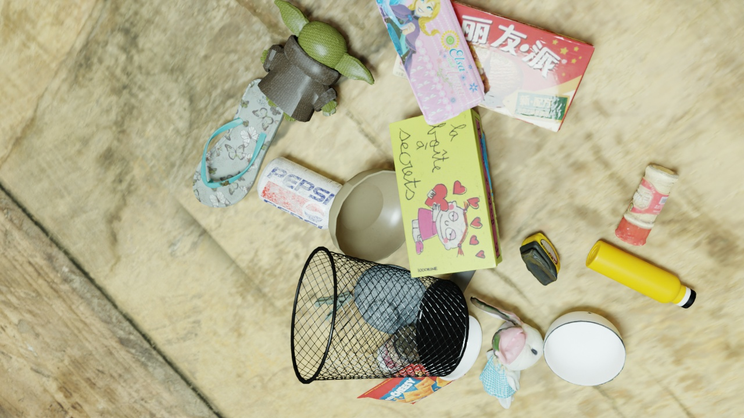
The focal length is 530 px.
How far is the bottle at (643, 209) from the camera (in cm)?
71.8
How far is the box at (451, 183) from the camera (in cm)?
74.4
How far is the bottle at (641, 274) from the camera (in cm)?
75.2
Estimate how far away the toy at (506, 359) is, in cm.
84.1
